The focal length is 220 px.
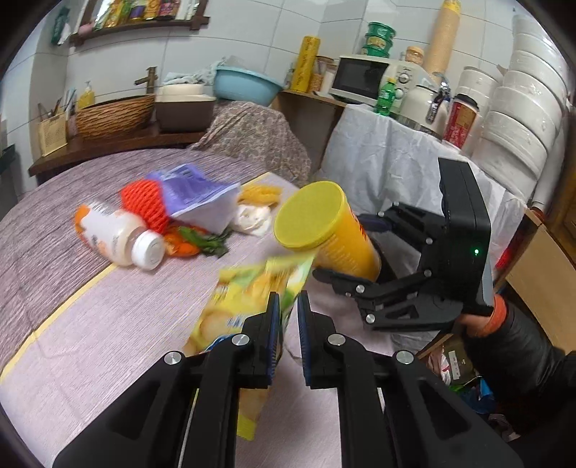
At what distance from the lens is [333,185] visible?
0.18 m

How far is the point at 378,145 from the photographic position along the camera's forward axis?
2.160 ft

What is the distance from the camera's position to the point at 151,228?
0.689ft

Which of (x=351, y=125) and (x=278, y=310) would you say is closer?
(x=278, y=310)

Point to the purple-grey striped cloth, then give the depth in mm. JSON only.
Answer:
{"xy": [108, 324], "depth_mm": 154}

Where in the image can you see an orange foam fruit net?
(144, 205)

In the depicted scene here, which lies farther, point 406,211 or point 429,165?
point 429,165

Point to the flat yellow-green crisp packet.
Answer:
[248,299]

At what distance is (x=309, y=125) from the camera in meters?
1.21

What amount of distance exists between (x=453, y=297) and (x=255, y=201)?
0.27 metres

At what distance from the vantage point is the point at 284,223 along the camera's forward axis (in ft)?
0.65

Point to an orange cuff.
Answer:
[497,315]

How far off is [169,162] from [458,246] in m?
0.54

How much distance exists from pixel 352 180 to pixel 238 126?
0.48 metres

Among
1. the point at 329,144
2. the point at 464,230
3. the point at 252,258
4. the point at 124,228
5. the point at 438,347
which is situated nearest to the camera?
the point at 464,230

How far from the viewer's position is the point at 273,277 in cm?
15.2

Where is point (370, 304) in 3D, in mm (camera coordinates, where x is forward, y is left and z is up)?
(162, -65, -50)

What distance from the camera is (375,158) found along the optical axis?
2.210ft

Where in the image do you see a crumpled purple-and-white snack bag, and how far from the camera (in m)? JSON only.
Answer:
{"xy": [198, 194], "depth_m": 0.238}

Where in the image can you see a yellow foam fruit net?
[261,194]

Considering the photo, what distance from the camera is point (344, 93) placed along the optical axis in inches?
33.28

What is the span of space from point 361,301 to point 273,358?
4.42 inches

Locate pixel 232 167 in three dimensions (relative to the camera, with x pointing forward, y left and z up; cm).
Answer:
(47.7, 13.0, 17.0)
